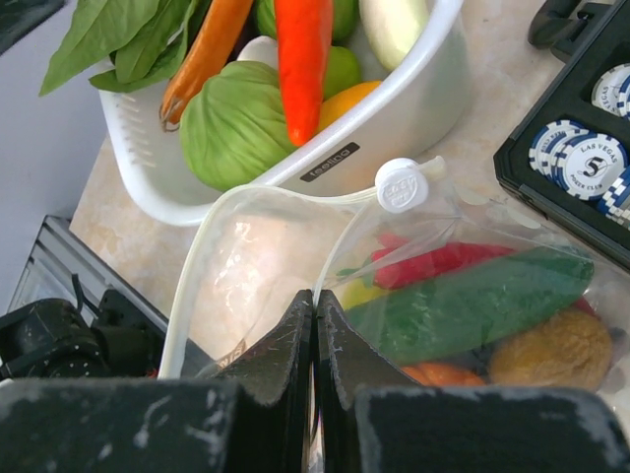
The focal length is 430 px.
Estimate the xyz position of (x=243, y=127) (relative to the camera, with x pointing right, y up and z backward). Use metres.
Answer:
(-0.047, 0.072, -0.283)

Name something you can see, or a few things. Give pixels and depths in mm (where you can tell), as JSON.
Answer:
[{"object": "zip-top bag", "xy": [245, 266]}, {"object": "cucumber", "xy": [472, 301]}, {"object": "red pepper", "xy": [432, 263]}, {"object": "carrot", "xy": [303, 60], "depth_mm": 269}, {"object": "white basket", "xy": [383, 113], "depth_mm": 240}]

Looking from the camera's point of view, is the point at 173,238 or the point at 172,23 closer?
the point at 172,23

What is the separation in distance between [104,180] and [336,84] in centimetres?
40.2

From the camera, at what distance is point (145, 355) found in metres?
0.478

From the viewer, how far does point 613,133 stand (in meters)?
0.247

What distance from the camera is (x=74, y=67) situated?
35.6cm

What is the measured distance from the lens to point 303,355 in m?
0.090

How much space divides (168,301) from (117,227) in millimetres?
147

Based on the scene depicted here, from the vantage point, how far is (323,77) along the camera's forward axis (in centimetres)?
27.0

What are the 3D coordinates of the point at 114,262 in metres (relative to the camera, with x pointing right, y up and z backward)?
(-0.263, -0.034, -0.566)

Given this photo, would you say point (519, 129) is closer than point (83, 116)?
Yes

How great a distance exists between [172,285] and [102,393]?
49.4cm

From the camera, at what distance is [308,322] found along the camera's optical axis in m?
0.113

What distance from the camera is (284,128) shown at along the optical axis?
0.284m

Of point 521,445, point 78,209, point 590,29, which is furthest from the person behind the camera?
point 78,209

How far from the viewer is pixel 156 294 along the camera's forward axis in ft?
1.691

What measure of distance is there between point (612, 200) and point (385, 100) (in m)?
0.141
